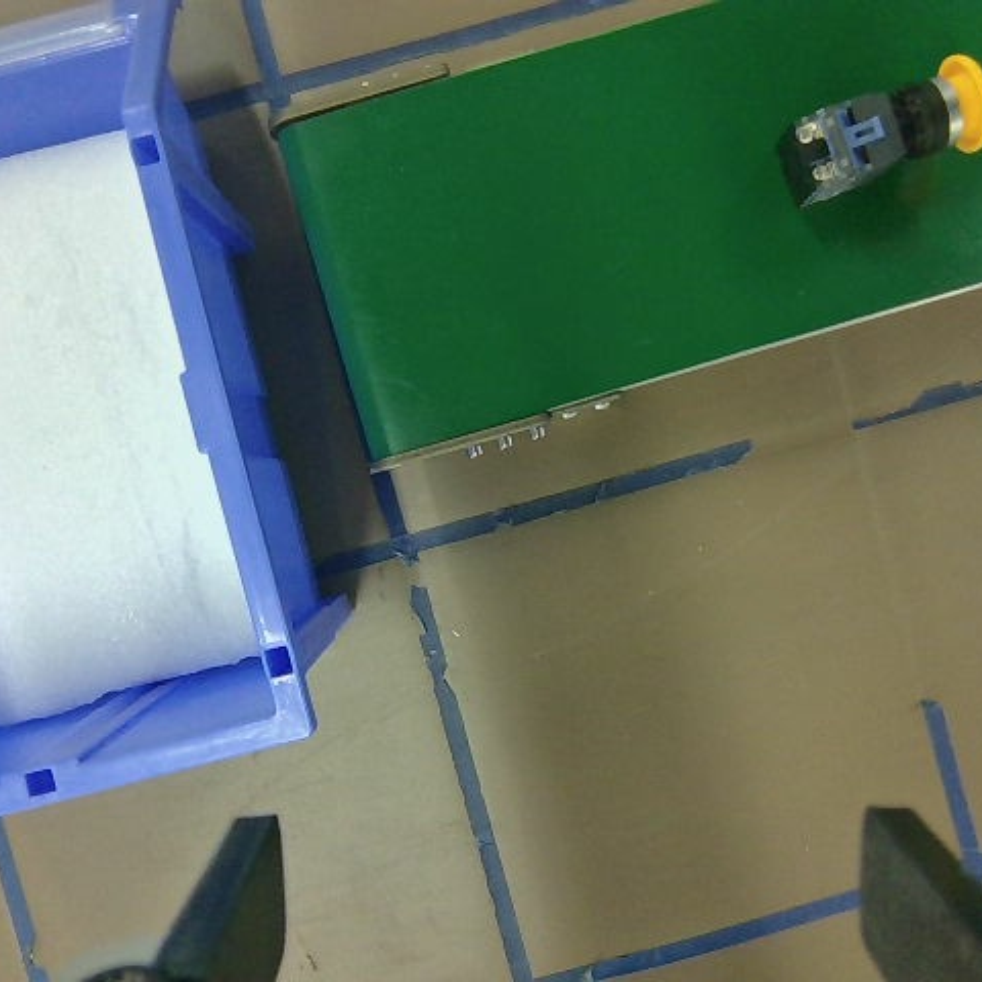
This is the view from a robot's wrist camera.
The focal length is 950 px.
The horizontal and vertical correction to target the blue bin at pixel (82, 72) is 18.9 cm to the left and 21.2 cm up.
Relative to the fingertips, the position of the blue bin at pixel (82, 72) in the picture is higher.
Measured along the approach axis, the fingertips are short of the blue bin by 27.1 cm.
